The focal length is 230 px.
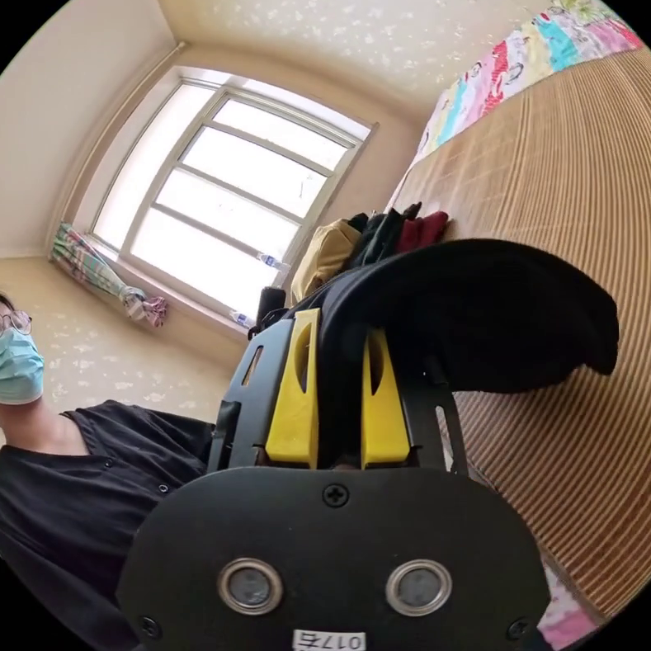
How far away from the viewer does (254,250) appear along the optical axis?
1.753 meters

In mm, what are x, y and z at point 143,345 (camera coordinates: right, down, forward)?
(-1331, 155, 1380)

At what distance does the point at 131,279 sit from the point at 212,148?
1335 mm

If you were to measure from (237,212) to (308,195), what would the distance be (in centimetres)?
60.8

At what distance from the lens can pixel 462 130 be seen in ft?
1.978

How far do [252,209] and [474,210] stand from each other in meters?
1.728

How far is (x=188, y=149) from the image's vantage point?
1.503m

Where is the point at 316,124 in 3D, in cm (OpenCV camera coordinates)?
(-10.2, -178.6, 158.0)

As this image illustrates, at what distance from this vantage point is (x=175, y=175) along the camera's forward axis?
5.078ft

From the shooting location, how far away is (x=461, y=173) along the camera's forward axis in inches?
21.22

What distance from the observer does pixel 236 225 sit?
1714 millimetres

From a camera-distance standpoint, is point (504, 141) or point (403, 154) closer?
point (504, 141)

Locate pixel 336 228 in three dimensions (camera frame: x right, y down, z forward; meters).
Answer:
(0.035, -0.332, 0.745)

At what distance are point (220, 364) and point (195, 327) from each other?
0.363 meters

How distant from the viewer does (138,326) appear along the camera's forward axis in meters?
1.508

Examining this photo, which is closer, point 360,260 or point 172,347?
point 360,260

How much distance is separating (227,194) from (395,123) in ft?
5.034

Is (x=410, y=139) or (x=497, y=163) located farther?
(x=410, y=139)

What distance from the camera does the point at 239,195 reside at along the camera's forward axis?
1.651 metres

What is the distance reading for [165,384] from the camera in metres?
1.217

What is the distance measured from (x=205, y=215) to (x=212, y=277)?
536 mm
